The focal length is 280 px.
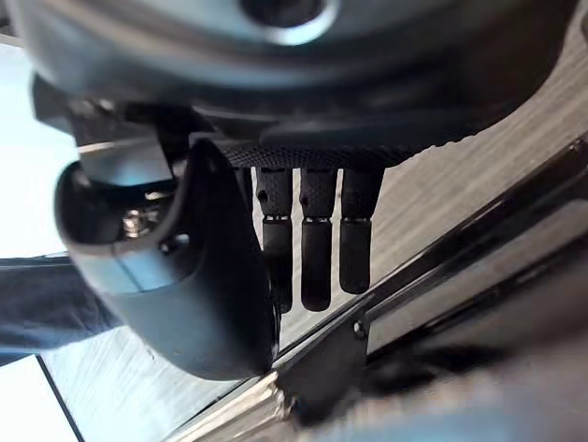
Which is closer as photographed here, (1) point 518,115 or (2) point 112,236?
(2) point 112,236

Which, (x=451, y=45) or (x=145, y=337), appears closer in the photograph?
(x=451, y=45)

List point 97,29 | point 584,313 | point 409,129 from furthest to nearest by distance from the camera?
point 584,313, point 409,129, point 97,29

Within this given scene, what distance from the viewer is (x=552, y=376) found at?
124 millimetres

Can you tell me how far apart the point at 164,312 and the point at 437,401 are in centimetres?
15.7

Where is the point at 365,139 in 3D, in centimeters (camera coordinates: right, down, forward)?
(1.5, -1.7, 6.2)

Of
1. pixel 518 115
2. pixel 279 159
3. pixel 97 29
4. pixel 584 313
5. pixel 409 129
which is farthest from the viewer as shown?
pixel 518 115

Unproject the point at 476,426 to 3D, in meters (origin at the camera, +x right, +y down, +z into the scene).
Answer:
(0.087, 0.098, 0.132)

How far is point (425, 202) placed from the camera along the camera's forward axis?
636mm

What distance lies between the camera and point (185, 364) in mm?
79

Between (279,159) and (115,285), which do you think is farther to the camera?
(279,159)

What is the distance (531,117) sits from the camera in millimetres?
512

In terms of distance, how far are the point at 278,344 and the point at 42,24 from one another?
100mm

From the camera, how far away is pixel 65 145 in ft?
4.21

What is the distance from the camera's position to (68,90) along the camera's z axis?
0.05 metres

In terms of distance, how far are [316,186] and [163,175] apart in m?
0.08

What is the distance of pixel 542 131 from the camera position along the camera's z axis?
0.51 meters

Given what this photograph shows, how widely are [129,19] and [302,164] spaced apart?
65 millimetres

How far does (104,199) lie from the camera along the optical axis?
5.8cm

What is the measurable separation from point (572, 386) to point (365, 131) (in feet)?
0.50

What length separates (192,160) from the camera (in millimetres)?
55

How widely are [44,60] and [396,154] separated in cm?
9.1

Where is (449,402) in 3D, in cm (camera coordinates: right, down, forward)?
(8.1, 9.5, 14.5)
